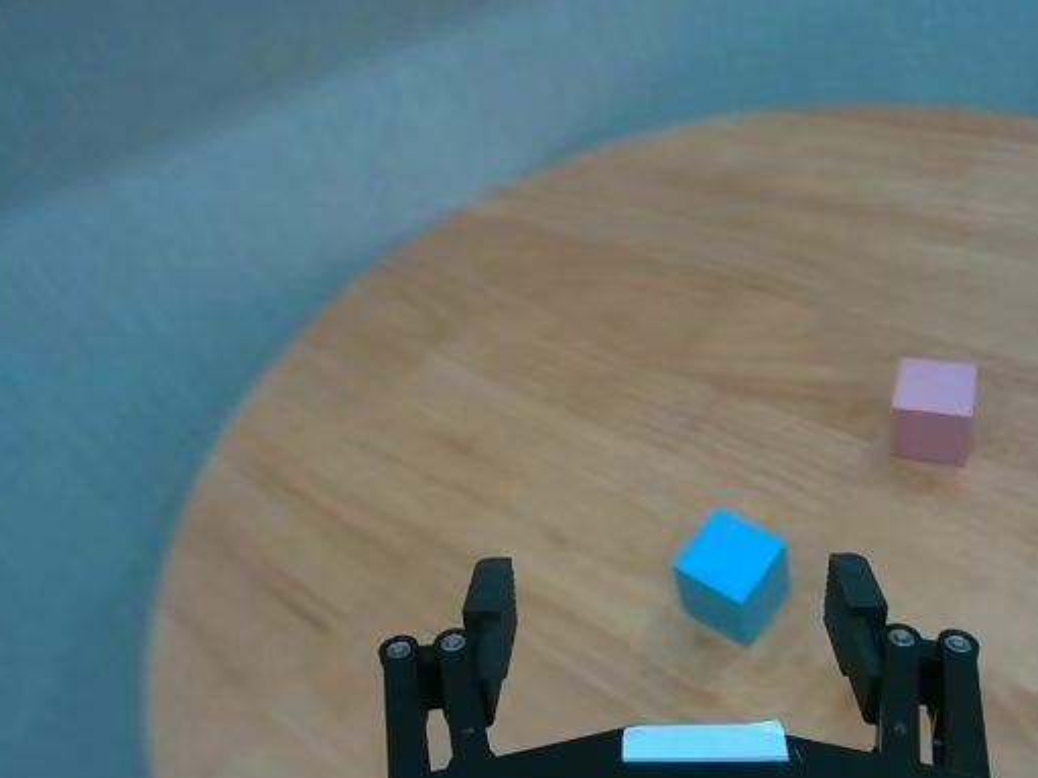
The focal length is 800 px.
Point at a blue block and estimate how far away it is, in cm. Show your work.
Location: (732, 571)
Edge pixels: (684, 549), (780, 601)
Span in the image = √((780 - 684)² + (601 - 549)²) = 109 px
True span ≈ 4.0 cm
Depth = focal length · true span / span in the image = 800 · 4.0 / 109 = 29.4 cm
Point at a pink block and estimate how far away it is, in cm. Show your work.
Location: (935, 399)
Edge pixels: (928, 460), (937, 361)
Span in the image = √((937 - 928)² + (460 - 361)²) = 99 px
True span ≈ 4.1 cm
Depth = focal length · true span / span in the image = 800 · 4.1 / 99 = 33.1 cm
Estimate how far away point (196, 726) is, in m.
0.30
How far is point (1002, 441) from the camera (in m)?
0.33
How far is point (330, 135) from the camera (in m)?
0.50
